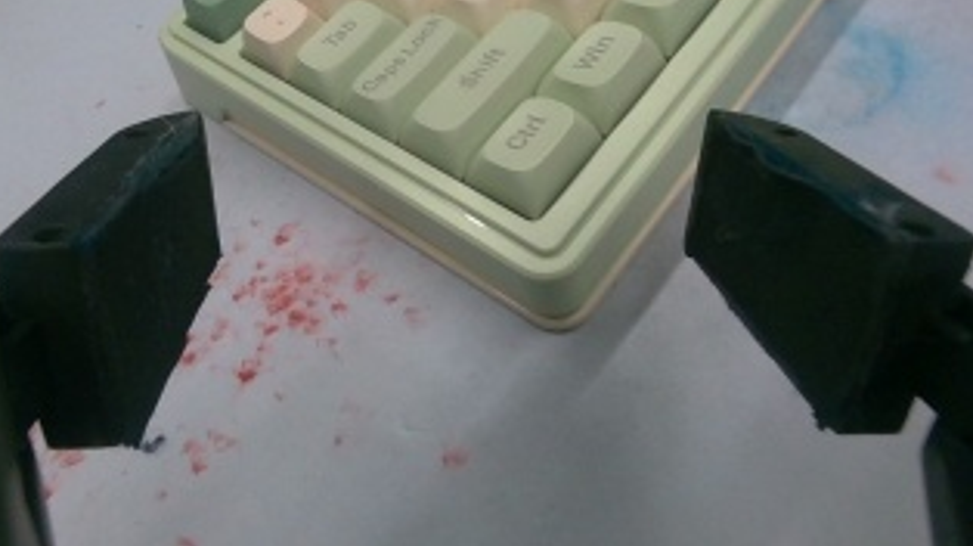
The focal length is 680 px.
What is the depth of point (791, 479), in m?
0.11
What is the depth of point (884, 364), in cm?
7.4
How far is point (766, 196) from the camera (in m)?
0.09
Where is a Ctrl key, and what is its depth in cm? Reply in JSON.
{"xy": [528, 131], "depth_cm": 13.0}
